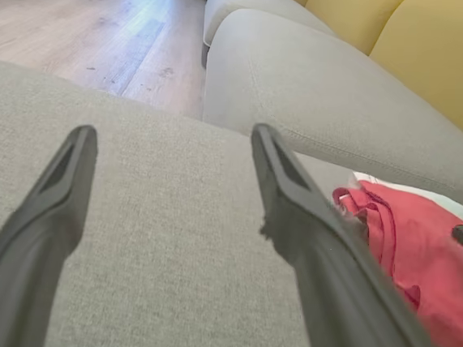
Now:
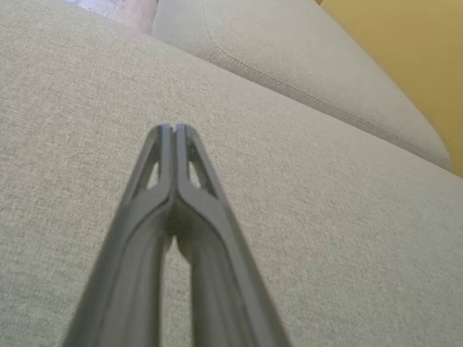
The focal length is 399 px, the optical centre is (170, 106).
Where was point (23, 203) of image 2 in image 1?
[119, 333]
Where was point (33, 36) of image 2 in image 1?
[107, 148]
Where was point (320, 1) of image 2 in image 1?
[369, 52]
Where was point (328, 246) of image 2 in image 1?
out of view
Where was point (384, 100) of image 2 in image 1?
[457, 157]
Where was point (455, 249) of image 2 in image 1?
out of view
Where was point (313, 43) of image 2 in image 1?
[370, 104]
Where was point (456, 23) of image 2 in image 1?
out of view
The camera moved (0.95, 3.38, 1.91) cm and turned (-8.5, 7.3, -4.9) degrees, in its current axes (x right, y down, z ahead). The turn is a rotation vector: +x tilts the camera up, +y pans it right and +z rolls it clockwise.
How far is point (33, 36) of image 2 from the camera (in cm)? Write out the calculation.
Same point in image 1: (107, 148)
Lens distortion: small
Corrected for the turn = (107, 148) rotated by (8.5, -7.3, 4.9) degrees = (53, 81)
Shift in y = 81 - 36 = 45 px
Pixels from centre = 81 - 106 = -25 px
Depth = (focal length * move down - pixels from centre * move ahead) / shift = (399 * 3.38 - (-25) * 1.91) / 45 = (1348.62 - (-47.75)) / 45 = 1396.37 / 45 = 31.0 cm
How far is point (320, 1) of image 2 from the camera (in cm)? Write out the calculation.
Same point in image 1: (369, 52)
Lens distortion: small
Corrected for the turn = (369, 52) rotated by (8.5, -7.3, 4.9) degrees = (320, 10)
Shift in y = 10 - 1 = 9 px, too small to triangulate
Depth by eye ~ 170.5 cm
